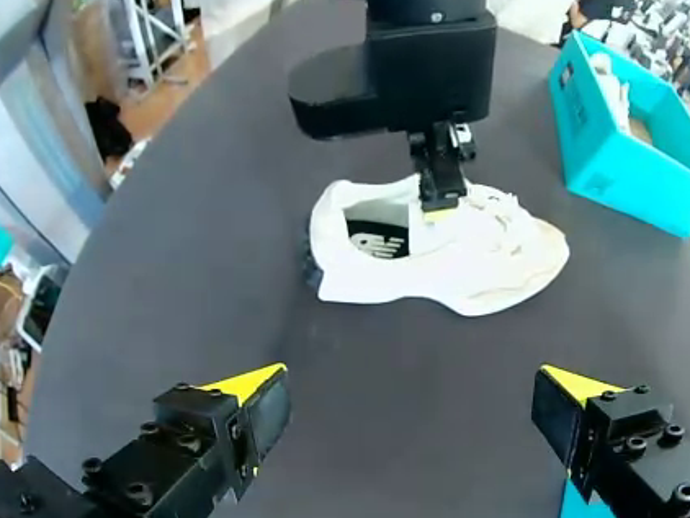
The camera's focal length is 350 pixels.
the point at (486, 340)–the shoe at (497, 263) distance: 9 cm
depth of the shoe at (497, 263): 31 cm
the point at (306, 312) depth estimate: 35 cm
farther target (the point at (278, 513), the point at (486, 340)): the point at (486, 340)
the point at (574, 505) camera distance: 23 cm
